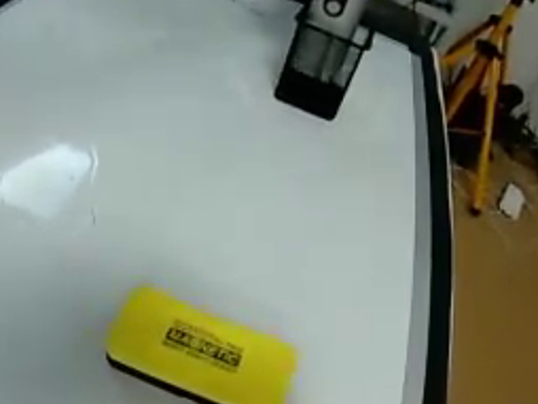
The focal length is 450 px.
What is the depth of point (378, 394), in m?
0.292
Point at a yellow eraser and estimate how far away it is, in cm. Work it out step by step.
Pixel: (208, 358)
Edges: (116, 321), (287, 391)
Size in the image = sqrt((287 - 116)^2 + (391 - 321)^2) = 185 px
Physical size ≈ 10.9 cm
Depth = focal length * physical size / size in the image = 450 * 10.9 / 185 = 26.5 cm
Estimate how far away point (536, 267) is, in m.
1.612
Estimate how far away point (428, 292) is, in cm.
35.6
